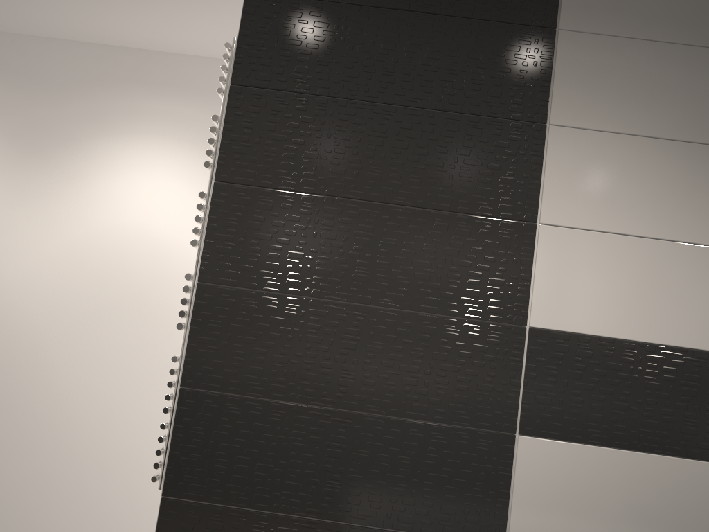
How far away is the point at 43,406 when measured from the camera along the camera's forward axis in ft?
9.15

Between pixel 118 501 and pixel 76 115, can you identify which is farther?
pixel 76 115

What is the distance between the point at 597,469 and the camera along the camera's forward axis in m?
1.58

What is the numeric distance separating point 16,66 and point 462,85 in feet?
7.78

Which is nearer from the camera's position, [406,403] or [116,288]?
[406,403]

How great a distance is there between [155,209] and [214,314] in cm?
142

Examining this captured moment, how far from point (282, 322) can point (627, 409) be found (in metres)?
0.93

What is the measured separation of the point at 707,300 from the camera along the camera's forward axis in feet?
5.35

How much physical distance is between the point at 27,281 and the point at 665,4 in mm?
2787

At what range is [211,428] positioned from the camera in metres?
1.61

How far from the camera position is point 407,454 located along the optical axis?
159 centimetres

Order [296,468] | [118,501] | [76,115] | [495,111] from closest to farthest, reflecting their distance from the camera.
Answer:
[296,468] < [495,111] < [118,501] < [76,115]

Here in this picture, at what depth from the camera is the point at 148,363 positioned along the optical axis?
9.21 feet

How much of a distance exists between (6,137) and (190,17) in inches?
44.6

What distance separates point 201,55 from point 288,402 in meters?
1.99

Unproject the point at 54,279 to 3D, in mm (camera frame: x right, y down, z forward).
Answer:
(-1399, 157, 2861)

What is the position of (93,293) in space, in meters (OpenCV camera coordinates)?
(-1.21, 0.22, 2.85)

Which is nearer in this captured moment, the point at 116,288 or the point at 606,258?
the point at 606,258

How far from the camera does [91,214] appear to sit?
9.50 feet

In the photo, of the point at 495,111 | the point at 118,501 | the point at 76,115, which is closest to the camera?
the point at 495,111

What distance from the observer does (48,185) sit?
292cm

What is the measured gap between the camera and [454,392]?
161cm

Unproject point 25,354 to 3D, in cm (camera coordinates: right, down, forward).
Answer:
(-151, 50, 282)
